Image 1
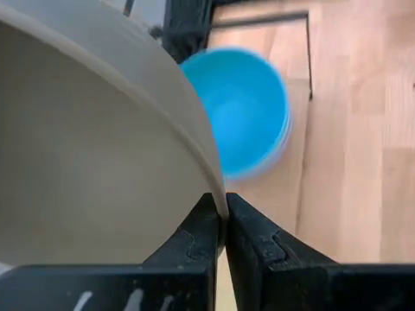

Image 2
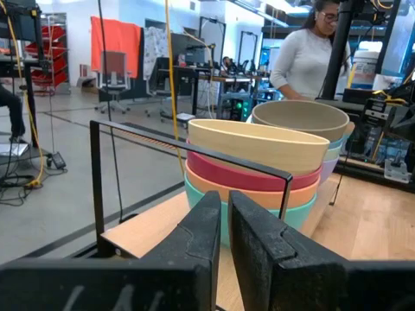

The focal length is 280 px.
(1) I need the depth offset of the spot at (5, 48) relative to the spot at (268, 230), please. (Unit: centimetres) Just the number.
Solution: 209.0
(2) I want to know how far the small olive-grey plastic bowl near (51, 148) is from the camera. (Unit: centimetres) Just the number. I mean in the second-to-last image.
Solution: 14.9
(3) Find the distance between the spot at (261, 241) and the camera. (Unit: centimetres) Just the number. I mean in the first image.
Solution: 6.7
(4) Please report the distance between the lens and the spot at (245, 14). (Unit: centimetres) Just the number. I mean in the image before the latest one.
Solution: 53.7
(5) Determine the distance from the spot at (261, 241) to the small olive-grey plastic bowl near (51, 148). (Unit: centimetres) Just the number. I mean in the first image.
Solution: 12.9
